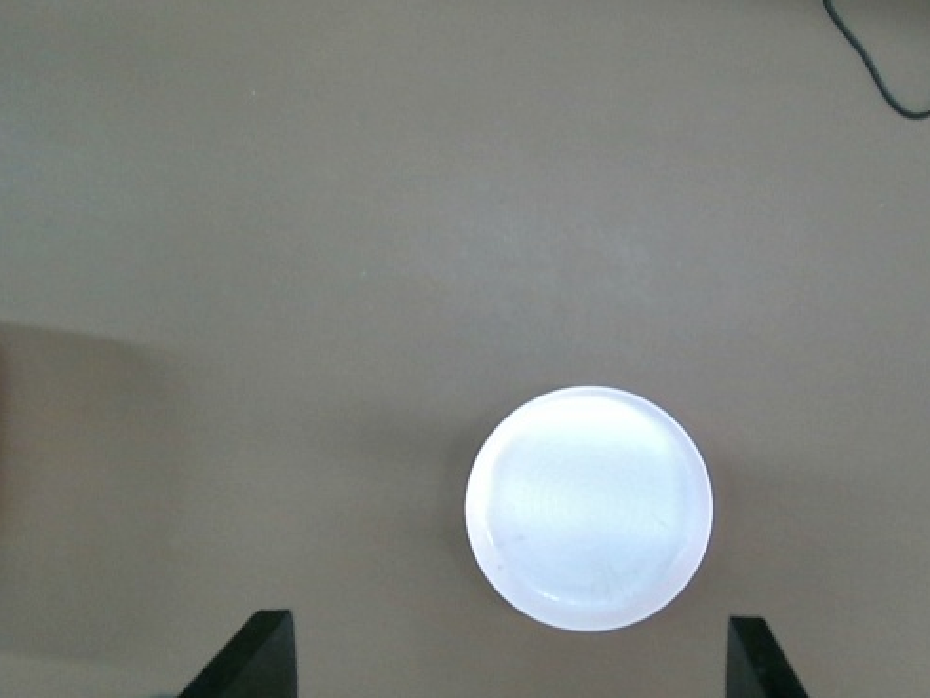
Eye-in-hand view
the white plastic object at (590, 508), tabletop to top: 0.016 m.
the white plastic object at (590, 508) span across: 0.183 m.
